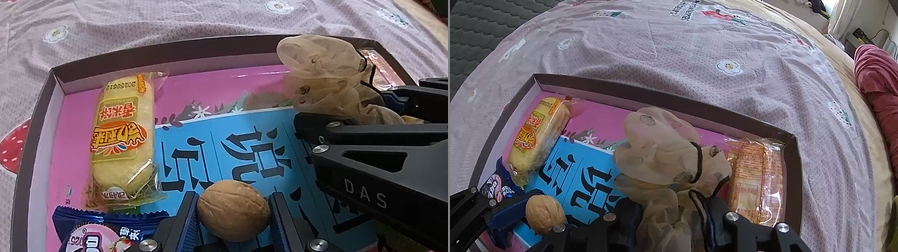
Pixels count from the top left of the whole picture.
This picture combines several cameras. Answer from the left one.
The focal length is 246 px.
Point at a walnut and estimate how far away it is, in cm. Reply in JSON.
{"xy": [234, 213], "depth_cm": 9.8}
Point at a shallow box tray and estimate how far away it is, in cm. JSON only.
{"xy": [161, 53], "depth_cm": 17.3}
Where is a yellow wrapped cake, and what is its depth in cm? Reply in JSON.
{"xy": [121, 136], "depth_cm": 12.3}
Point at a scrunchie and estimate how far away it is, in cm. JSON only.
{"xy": [324, 73], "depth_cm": 12.9}
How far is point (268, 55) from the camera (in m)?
0.199
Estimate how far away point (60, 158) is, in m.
0.136
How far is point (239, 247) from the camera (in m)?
0.120
